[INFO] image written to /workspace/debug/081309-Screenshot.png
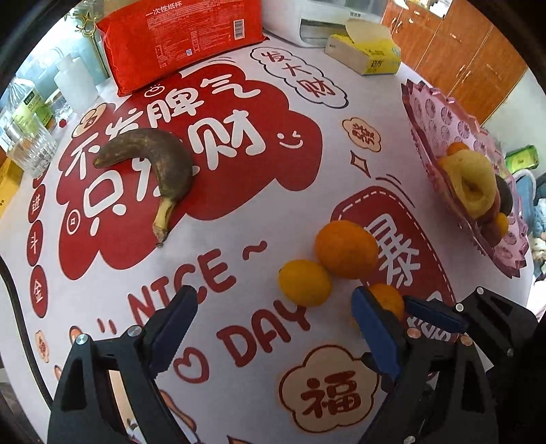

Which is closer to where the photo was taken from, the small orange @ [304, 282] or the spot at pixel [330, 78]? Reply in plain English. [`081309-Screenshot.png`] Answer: Of the small orange @ [304, 282] and the spot at pixel [330, 78], the shallower in depth is the small orange @ [304, 282].
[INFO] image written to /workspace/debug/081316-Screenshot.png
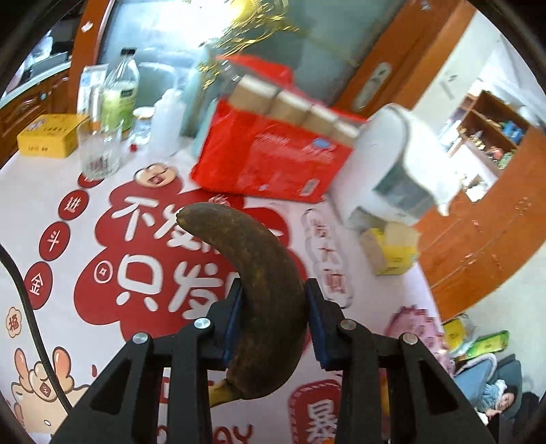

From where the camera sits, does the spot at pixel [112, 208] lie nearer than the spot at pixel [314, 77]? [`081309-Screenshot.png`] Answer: yes
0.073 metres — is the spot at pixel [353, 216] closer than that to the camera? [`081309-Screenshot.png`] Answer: no
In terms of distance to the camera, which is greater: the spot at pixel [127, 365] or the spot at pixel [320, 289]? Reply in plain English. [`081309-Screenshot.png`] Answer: In terms of distance to the camera, between the spot at pixel [127, 365] and the spot at pixel [320, 289] the larger belongs to the spot at pixel [320, 289].
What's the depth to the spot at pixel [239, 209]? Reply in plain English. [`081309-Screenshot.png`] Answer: The camera is separated from the spot at pixel [239, 209] by 0.169 metres.
